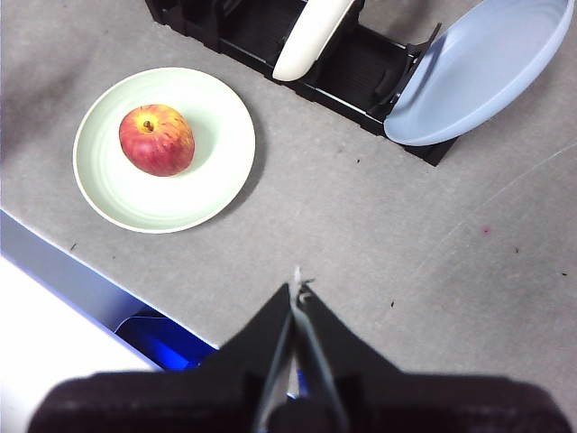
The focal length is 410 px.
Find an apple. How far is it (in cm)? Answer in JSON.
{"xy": [156, 138], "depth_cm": 40.0}
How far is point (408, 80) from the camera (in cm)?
44.1
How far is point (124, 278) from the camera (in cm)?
43.1
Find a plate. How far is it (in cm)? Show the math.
Position in the image: (215, 143)
Edges: (73, 150), (254, 150)
Size in the image = 254 - 73 = 181 px
True size ≈ 19.6 cm
Depth = focal length × true size / size in the image = 410 × 19.6 / 181 = 44.4 cm
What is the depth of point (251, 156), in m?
0.446
